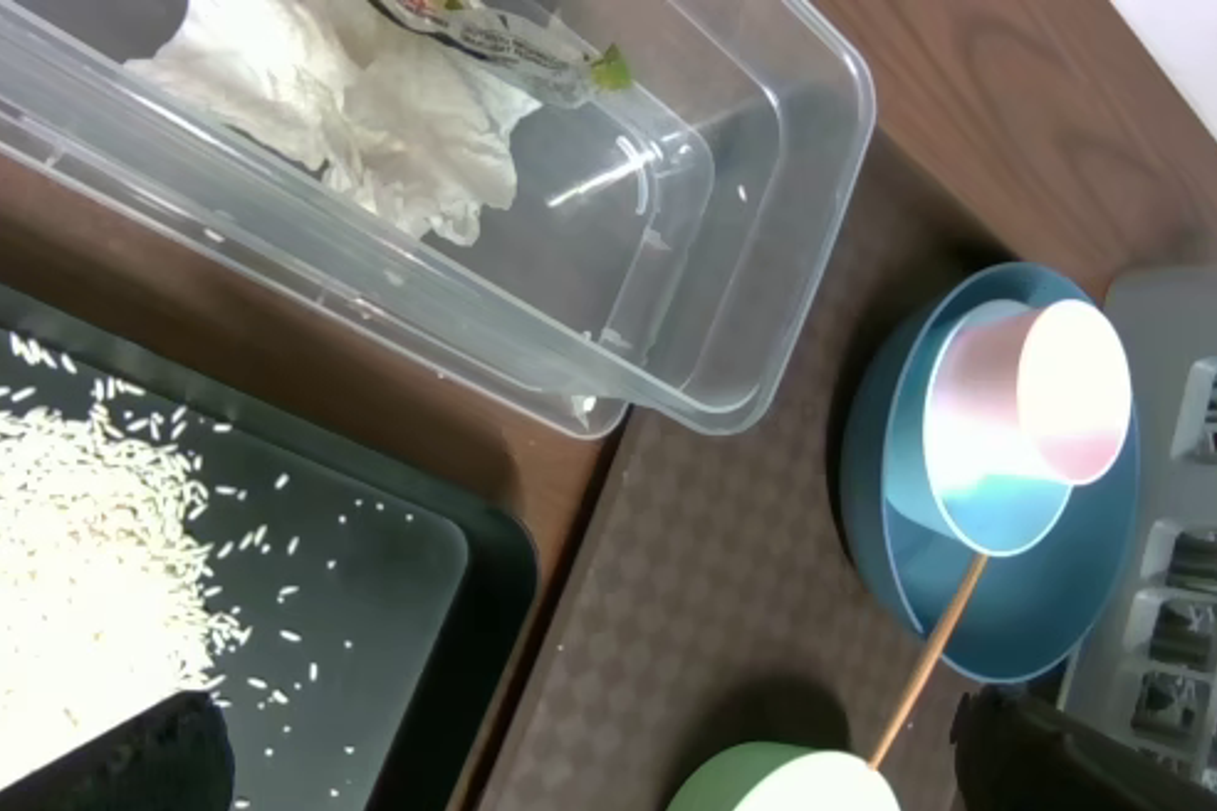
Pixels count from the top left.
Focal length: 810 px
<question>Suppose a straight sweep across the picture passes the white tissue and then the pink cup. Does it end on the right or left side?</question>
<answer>right</answer>
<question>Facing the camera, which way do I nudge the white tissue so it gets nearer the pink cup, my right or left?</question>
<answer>left</answer>
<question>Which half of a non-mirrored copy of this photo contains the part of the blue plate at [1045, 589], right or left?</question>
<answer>right</answer>
